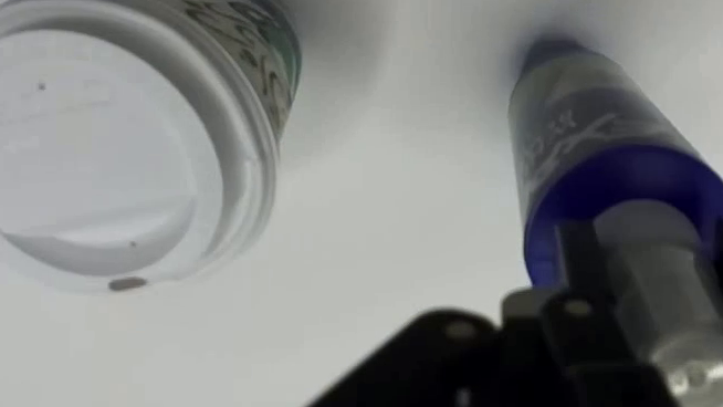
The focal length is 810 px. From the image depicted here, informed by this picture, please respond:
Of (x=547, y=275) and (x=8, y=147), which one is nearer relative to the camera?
(x=547, y=275)

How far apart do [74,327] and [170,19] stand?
0.772 feet

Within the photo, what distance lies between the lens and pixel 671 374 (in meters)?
0.131

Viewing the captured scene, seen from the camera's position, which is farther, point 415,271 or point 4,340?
point 4,340

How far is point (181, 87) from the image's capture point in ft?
0.700

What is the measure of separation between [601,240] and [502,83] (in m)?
0.176

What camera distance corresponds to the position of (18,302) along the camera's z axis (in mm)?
409

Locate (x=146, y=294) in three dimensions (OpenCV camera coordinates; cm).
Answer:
(-9.6, 4.2, 39.8)

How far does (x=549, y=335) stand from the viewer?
117 mm

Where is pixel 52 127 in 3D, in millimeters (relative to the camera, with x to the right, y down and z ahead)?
(-77, -20, 224)

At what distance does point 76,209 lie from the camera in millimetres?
234

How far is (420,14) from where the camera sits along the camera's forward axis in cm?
32.4

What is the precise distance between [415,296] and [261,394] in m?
0.094

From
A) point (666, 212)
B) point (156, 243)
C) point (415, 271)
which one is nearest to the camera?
point (666, 212)

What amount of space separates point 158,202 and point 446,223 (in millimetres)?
161

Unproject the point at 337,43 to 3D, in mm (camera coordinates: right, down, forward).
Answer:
(-9, -65, 334)

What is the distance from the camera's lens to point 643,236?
15.9 cm

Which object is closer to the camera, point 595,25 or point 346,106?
point 595,25

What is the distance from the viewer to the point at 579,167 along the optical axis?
17.9 centimetres

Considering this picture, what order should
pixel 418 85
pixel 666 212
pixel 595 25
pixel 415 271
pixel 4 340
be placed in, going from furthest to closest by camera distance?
1. pixel 4 340
2. pixel 415 271
3. pixel 418 85
4. pixel 595 25
5. pixel 666 212

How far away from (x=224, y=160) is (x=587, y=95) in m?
0.103

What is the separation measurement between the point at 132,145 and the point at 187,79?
0.92 inches

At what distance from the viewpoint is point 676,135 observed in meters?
0.191
